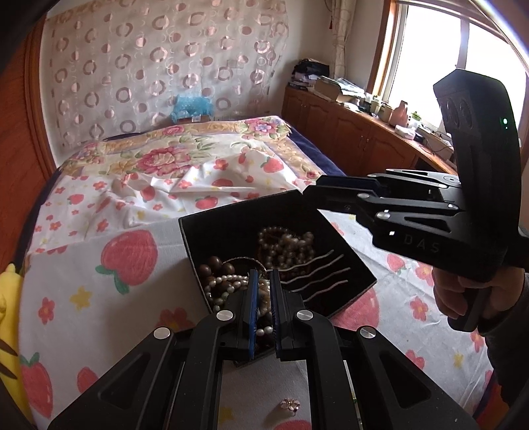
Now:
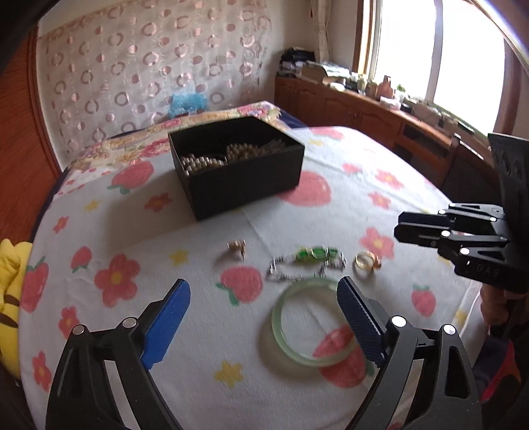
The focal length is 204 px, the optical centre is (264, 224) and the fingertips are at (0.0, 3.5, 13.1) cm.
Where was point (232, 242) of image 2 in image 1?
[285, 403]
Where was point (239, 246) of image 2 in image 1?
[292, 405]
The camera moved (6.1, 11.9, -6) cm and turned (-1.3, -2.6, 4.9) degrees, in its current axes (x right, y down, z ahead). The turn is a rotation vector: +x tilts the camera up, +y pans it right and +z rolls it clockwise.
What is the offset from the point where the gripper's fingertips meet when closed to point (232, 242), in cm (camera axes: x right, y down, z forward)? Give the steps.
In image 1: (285, 403)
Lens distortion: too large to triangulate
Estimated depth ≈ 17.3 cm
Right of the camera = (x − centre x) × depth / focal length = (232 − 264) × 17.3 / 204 = -2.7 cm
Down from the camera = (y − centre y) × depth / focal length = (242 − 224) × 17.3 / 204 = 1.5 cm
Offset = (right, down, depth) − fingertips = (-2.7, 1.5, 17.3) − (0.0, 3.5, 13.1) = (-2.7, -2.0, 4.2) cm
Would closing now pinch that exact spot? no
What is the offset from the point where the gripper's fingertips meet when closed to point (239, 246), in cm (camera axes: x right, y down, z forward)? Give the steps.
In image 1: (292, 405)
Lens distortion: too large to triangulate
Estimated depth ≈ 17.2 cm
Right of the camera = (x − centre x) × depth / focal length = (239 − 264) × 17.2 / 204 = -2.1 cm
Down from the camera = (y − centre y) × depth / focal length = (246 − 224) × 17.2 / 204 = 1.9 cm
Offset = (right, down, depth) − fingertips = (-2.1, 1.9, 17.2) − (0.0, 3.5, 13.1) = (-2.1, -1.6, 4.1) cm
Would closing now pinch that exact spot? no
